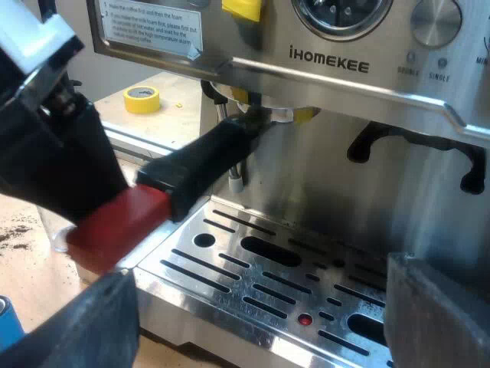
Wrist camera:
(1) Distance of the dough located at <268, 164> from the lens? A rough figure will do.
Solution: Dough not visible
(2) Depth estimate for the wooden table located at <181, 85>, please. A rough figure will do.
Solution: Roughly 833 millimeters
